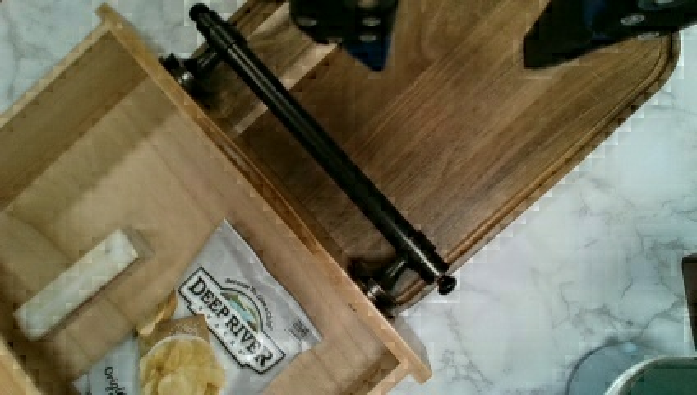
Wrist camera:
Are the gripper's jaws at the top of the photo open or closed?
They are open
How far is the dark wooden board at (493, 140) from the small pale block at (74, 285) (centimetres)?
37.7 cm.
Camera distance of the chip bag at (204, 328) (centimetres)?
41.0 cm.
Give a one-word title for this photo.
Drawer
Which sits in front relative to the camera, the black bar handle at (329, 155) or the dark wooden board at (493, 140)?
The black bar handle.
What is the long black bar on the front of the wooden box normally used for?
Pulling the drawer open
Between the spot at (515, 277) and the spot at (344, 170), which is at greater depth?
The spot at (515, 277).
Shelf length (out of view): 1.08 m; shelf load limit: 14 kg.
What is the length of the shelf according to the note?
The shelf is 1.08 m long.
